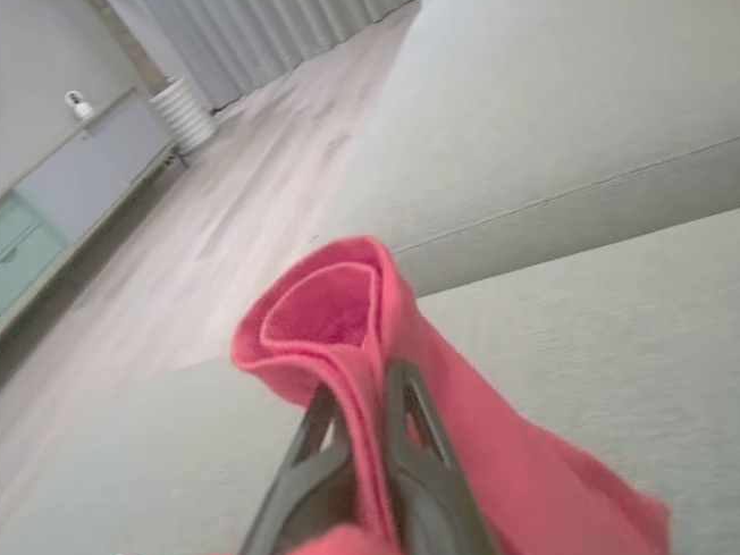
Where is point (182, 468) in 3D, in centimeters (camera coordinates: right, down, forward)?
(-14.2, 14.3, 40.7)

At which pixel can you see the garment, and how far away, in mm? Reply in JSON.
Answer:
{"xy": [342, 318], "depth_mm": 116}

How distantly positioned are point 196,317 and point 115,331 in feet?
1.483

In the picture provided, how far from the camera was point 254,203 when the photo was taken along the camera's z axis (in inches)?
83.80

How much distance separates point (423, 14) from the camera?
1.317 m

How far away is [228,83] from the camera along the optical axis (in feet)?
13.442

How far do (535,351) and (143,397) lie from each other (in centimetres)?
41.4

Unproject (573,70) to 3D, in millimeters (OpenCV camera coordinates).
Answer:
(218, -220, 622)

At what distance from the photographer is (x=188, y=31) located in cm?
393.7

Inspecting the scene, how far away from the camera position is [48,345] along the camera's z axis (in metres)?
2.119

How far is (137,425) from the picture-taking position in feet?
1.673

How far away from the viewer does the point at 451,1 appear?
3.934ft

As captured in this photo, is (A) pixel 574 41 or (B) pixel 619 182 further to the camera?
(A) pixel 574 41

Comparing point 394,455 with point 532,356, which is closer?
point 394,455

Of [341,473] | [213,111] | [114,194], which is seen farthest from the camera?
[213,111]

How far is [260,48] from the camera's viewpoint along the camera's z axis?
12.780 ft

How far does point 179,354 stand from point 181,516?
116.5 cm

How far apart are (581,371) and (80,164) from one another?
2758 mm
